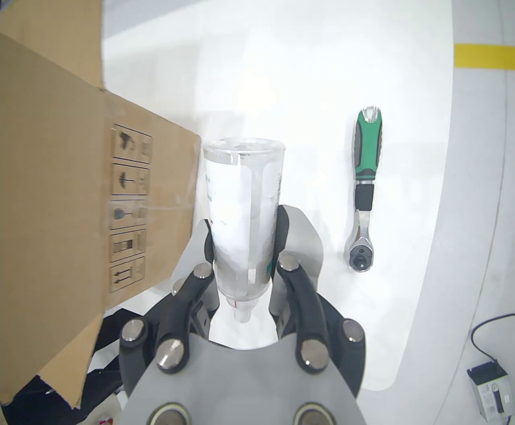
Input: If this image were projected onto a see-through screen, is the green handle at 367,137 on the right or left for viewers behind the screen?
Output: left
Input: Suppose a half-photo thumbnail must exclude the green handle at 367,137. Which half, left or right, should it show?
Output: left
